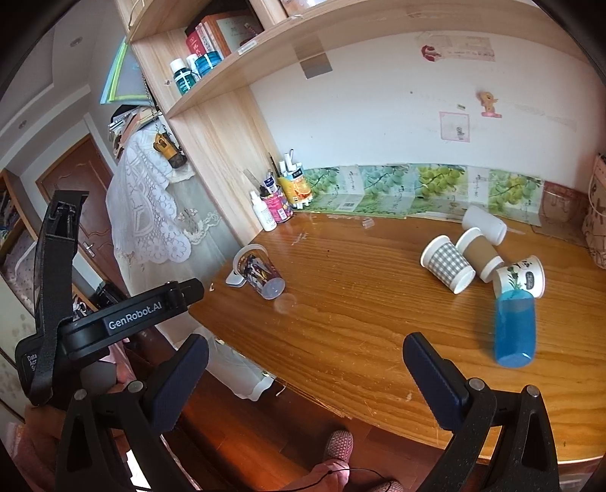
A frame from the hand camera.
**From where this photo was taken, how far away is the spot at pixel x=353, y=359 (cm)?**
Maybe 33.9cm.

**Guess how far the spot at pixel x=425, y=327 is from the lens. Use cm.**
It's about 32.9cm away.

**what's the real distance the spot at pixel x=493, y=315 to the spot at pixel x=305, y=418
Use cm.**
I'd say 96.2cm.

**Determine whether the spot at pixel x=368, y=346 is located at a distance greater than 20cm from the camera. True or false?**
True.

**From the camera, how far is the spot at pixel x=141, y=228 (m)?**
I'd estimate 0.534m.

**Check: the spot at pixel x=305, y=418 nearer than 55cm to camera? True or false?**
False.

